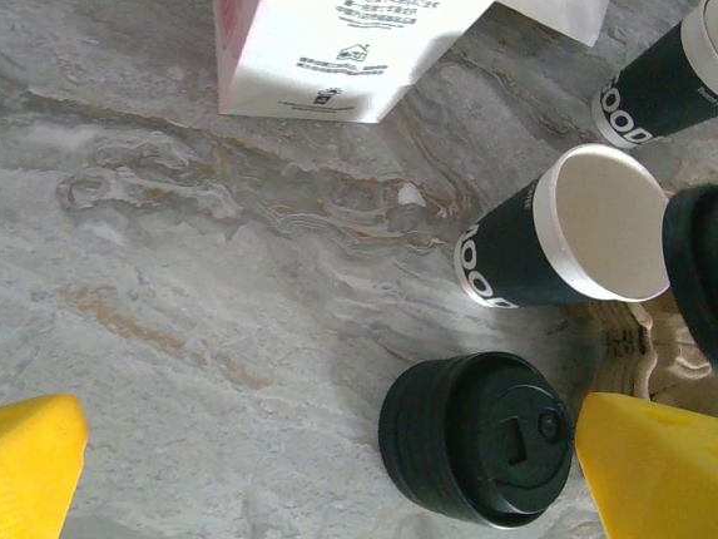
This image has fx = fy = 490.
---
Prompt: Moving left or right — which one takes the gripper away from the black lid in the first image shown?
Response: Left.

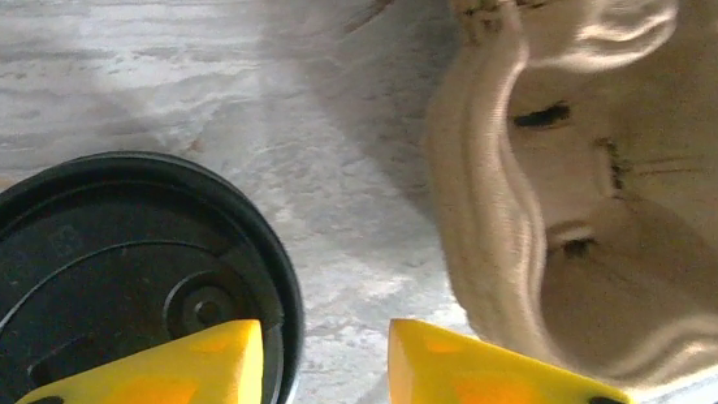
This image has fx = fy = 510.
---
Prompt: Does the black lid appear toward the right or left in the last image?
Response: Left.

